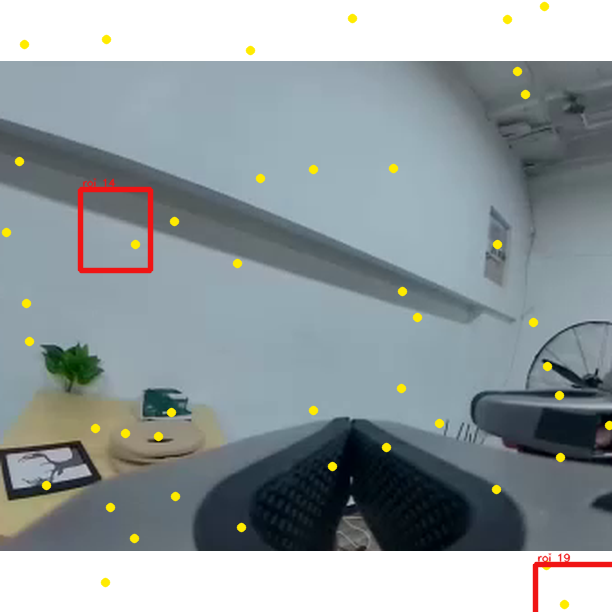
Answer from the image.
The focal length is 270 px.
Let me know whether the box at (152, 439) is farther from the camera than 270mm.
yes
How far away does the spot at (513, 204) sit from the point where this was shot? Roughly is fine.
1934mm
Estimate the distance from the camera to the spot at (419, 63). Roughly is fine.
1242mm
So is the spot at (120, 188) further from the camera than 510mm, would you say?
yes
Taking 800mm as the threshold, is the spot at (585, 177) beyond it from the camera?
yes
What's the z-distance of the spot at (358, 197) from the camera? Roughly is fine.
1095mm
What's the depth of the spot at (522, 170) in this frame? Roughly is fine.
2054mm
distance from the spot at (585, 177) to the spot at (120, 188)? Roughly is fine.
3504mm
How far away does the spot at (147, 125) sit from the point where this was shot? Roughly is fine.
695mm
